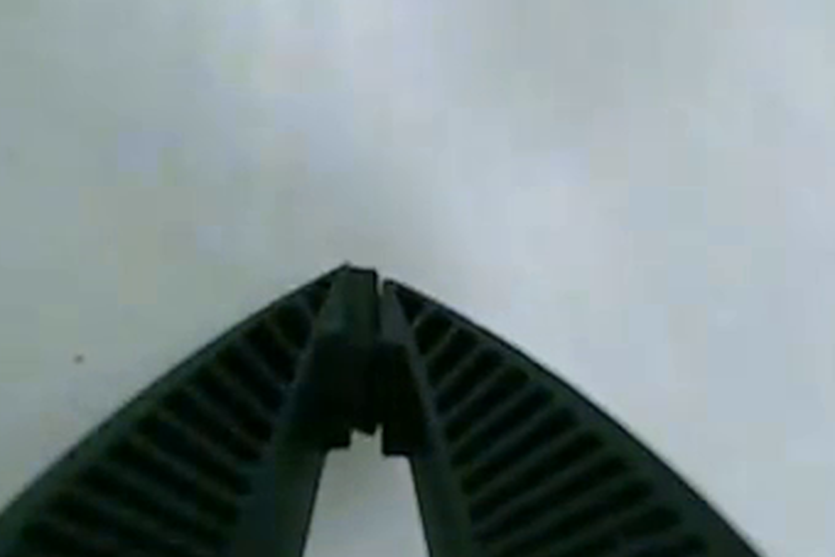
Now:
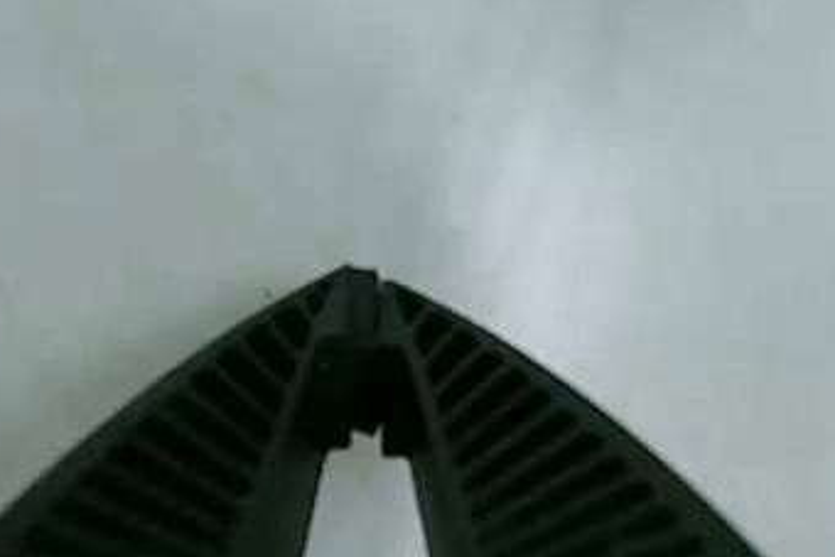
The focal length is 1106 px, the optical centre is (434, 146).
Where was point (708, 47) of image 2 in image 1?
[412, 11]
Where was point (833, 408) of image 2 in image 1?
[631, 326]
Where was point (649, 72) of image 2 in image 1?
[365, 52]
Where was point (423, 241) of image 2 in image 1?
[207, 277]
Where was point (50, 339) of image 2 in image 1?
out of view
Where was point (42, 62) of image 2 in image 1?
out of view
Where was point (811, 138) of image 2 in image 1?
[534, 71]
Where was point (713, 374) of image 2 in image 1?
[510, 325]
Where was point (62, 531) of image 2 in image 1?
on the gripper
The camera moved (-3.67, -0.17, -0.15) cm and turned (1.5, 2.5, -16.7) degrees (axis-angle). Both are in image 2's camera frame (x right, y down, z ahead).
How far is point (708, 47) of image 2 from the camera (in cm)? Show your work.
In image 1: (412, 11)
Lens distortion: small
Without the rotation = (412, 11) rotated by (-1.5, -2.5, 16.7) degrees = (400, 32)
Parallax in x = 400 - 708 = -308 px
Pixels from centre = 400 - 434 = -34 px
Depth = (focal length * move right - pixels from centre * move ahead) / parallax = (1106 * (-3.67) - (-34) * (-0.15)) / (-308) = (-4059.02 - 5.1) / (-308) = -4064.12 / (-308) = 13.2 cm
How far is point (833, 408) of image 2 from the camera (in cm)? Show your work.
In image 1: (631, 326)
Lens distortion: small
Without the rotation = (631, 326) rotated by (-1.5, -2.5, 16.7) degrees = (519, 396)
Parallax in x = 519 - 833 = -314 px
Pixels from centre = 519 - 434 = 85 px
Depth = (focal length * move right - pixels from centre * move ahead) / parallax = (1106 * (-3.67) - 85 * (-0.15)) / (-314) = (-4059.02 - (-12.75)) / (-314) = -4046.27 / (-314) = 12.9 cm
